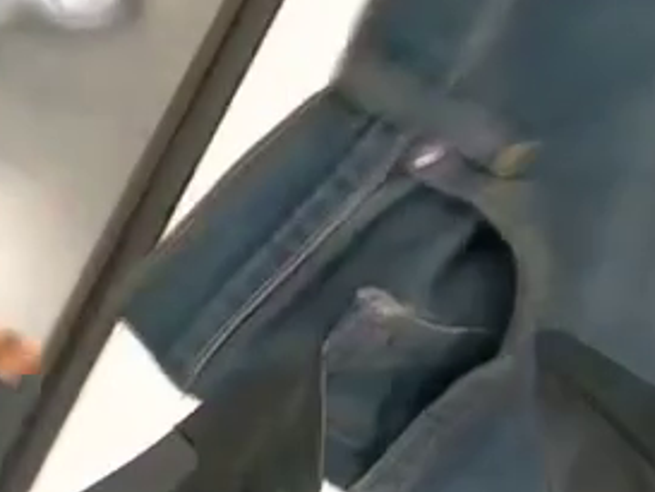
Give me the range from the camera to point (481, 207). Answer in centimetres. 26.5 cm
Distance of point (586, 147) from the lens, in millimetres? 271 mm
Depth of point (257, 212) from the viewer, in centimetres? 26.9 cm
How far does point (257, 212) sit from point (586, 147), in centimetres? 11.8 cm
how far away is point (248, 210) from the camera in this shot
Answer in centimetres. 27.0 cm
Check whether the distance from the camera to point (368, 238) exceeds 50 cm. no
